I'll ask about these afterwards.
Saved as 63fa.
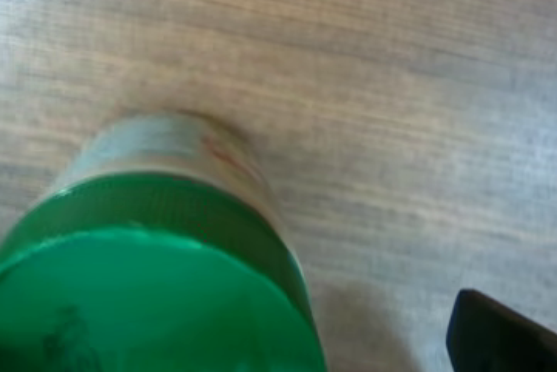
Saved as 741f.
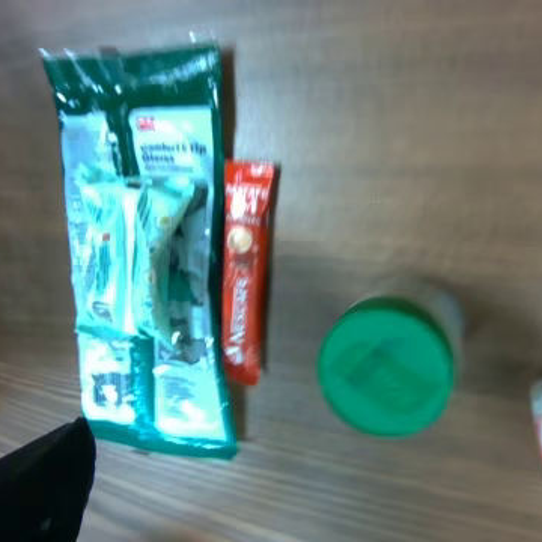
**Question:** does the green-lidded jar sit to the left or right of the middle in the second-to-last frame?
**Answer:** Left.

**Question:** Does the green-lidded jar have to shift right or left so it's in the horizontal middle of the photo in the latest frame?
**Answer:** Left.

